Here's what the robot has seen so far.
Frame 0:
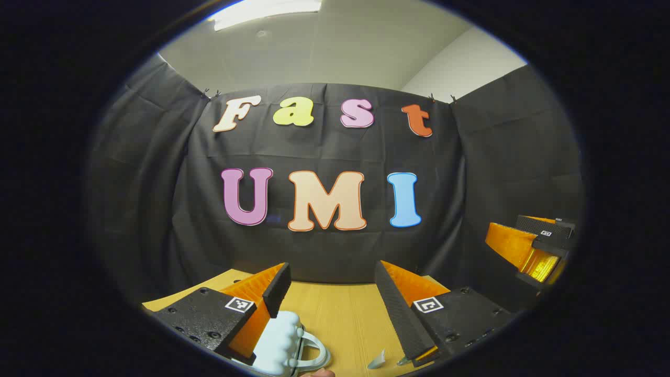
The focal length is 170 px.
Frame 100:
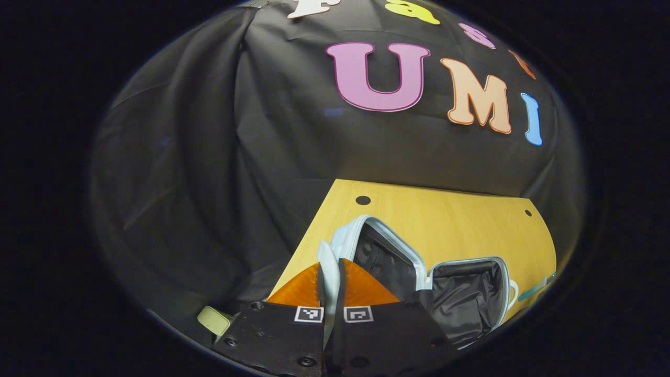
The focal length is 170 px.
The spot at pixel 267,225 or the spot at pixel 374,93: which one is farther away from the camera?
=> spot at pixel 267,225
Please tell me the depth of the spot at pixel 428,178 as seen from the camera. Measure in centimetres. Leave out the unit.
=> 59.3
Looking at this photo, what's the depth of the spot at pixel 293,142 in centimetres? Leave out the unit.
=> 61.7
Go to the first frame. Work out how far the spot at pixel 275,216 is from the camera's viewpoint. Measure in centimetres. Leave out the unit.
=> 71.5
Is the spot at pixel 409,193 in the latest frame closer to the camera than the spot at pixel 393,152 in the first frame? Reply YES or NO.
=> YES
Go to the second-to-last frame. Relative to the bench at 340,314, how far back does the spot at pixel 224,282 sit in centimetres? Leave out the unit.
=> 11.7
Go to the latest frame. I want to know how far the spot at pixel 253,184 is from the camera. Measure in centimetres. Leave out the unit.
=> 64.8
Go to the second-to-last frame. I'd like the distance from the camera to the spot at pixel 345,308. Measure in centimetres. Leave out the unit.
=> 48.3
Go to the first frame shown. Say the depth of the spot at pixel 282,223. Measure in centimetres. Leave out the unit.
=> 71.4
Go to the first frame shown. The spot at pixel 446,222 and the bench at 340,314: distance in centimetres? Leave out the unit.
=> 68.6
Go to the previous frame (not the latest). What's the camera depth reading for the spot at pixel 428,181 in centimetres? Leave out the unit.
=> 76.3
